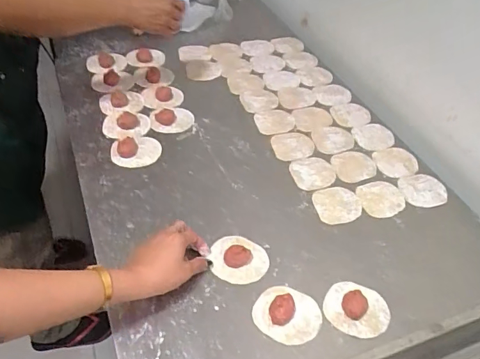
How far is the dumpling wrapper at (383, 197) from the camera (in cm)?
73.8
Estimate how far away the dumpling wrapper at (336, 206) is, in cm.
72.1
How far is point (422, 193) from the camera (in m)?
0.767
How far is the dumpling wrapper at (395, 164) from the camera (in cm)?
81.8
